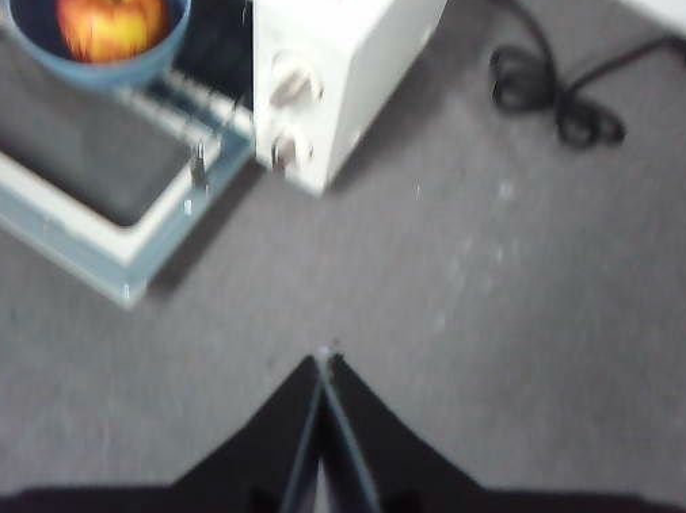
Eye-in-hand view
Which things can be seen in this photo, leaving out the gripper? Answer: Toy oven with open door, bowl, apple, cord
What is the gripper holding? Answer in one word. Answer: Nothing
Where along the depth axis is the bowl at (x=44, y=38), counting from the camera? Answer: That's 40.9 cm.
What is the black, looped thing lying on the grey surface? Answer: It is a bundled black cord.
